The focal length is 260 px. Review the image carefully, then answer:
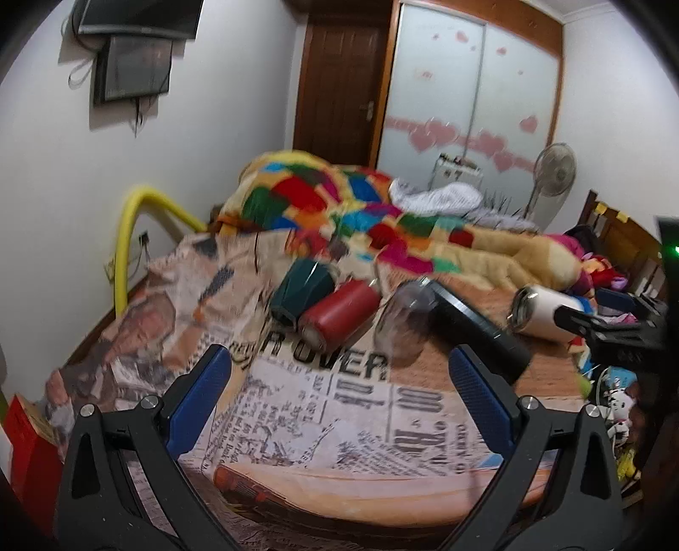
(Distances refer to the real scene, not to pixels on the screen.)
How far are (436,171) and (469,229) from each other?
1114 mm

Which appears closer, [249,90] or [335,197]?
[335,197]

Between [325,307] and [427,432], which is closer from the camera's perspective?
[427,432]

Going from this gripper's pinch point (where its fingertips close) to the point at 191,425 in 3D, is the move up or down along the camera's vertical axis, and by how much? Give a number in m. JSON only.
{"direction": "down", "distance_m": 0.018}

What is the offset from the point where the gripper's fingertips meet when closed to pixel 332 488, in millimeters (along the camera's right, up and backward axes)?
(-7, -176, -60)

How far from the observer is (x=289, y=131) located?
257.5cm

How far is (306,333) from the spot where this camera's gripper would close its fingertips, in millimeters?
193

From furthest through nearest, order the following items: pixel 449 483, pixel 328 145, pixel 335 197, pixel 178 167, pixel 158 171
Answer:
1. pixel 328 145
2. pixel 178 167
3. pixel 158 171
4. pixel 335 197
5. pixel 449 483

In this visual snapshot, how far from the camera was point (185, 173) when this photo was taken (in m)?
1.245

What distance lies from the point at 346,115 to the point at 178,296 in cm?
261.6

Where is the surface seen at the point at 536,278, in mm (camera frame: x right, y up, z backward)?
(601, -15, -632)

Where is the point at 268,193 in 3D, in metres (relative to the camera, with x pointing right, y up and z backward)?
(-0.213, 0.242, -0.743)

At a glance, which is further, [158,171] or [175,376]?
[158,171]

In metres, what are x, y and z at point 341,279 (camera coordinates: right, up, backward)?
(0.004, -0.012, -0.535)

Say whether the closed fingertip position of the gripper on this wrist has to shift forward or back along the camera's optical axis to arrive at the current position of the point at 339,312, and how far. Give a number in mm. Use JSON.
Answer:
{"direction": "forward", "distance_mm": 189}

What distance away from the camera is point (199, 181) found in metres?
1.406

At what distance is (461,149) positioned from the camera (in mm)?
1825

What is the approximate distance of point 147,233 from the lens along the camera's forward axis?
3.518ft

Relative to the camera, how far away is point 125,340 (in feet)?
1.079

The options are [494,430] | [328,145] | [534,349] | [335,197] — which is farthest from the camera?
[328,145]

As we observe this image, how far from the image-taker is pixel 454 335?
1.073 ft

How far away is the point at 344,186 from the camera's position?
0.967 m

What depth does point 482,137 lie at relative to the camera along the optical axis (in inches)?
67.58

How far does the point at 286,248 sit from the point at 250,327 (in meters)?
0.224

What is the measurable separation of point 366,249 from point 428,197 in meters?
0.493

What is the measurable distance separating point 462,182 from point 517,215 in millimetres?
736

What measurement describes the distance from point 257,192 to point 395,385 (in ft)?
2.262
